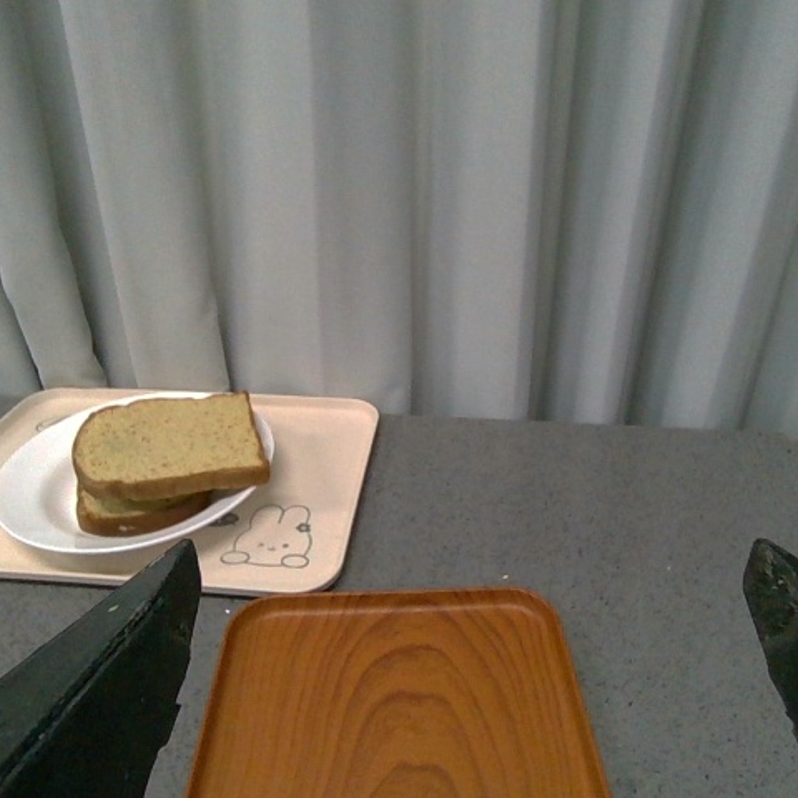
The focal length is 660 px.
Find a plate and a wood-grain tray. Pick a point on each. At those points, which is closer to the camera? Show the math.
Plate: pixel (32, 491), depth: about 56.5 cm
Wood-grain tray: pixel (431, 694), depth: about 39.8 cm
Compare the depths: 39.8 < 56.5
Answer: wood-grain tray
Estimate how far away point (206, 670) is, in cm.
41.7
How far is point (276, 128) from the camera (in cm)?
54.3
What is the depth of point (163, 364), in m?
0.664
